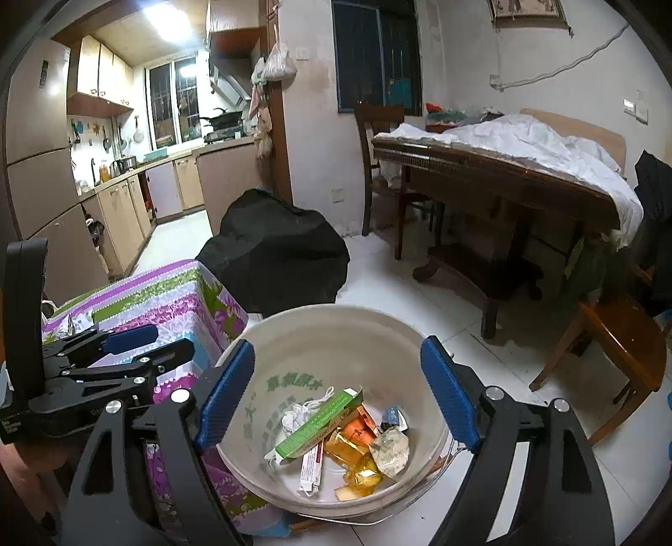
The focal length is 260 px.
Input: What distance separates the white bucket at (x=295, y=337) from the camera?
(A) 0.20 m
(B) 0.12 m
(C) 0.34 m
Output: C
Input: Camera-to-point at (x=179, y=119) range?
(A) 2.51 m
(B) 3.58 m
Output: A
Input: How far apart, point to point, are the point at (x=175, y=225) and the white bucket at (x=295, y=337)?
(A) 2.93 m
(B) 1.76 m
Output: A
Input: Of the two, the point at (x=175, y=225) and the point at (x=500, y=231), which is closest to the camera?
(A) the point at (x=500, y=231)
(B) the point at (x=175, y=225)
Output: A
Input: Tell which is farther away: the point at (x=201, y=243) or the point at (x=239, y=195).
(A) the point at (x=239, y=195)
(B) the point at (x=201, y=243)
Output: B
Input: Work out how far the point at (x=287, y=157) is from the camera's viewpoint.
(A) 2.61 m
(B) 0.74 m
(C) 1.39 m
(D) 0.40 m
Output: C
